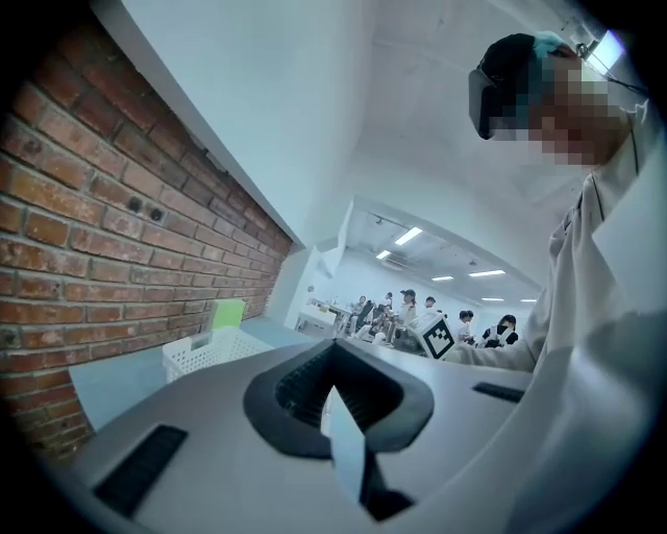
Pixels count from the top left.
Check which of the spot at pixel (288,217) and the spot at pixel (383,267) is farther from the camera.

The spot at pixel (383,267).

Which of these two is further from the camera: the spot at pixel (283,202), the spot at pixel (357,153)?

The spot at pixel (357,153).

Tell me how far into the scene the spot at pixel (344,126) sits, measured from the camera. In mm, please.

1020 millimetres.

